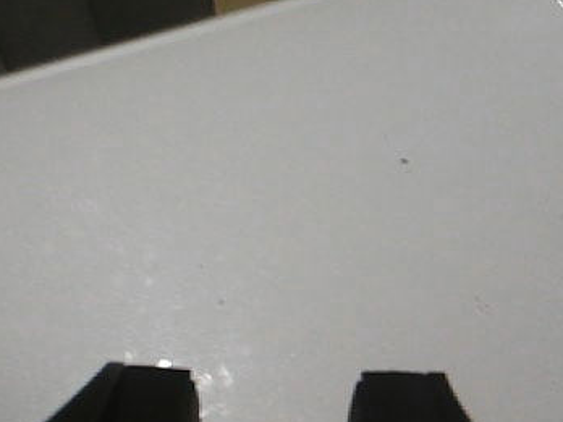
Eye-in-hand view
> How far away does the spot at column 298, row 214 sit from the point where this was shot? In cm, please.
approx. 54.0 cm
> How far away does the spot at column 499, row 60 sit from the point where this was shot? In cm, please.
approx. 59.8 cm
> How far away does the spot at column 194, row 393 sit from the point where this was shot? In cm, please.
approx. 10.9 cm
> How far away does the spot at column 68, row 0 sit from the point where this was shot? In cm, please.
approx. 88.8 cm
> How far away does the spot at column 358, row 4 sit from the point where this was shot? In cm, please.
approx. 64.2 cm
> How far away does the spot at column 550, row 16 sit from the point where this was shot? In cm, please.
approx. 61.7 cm
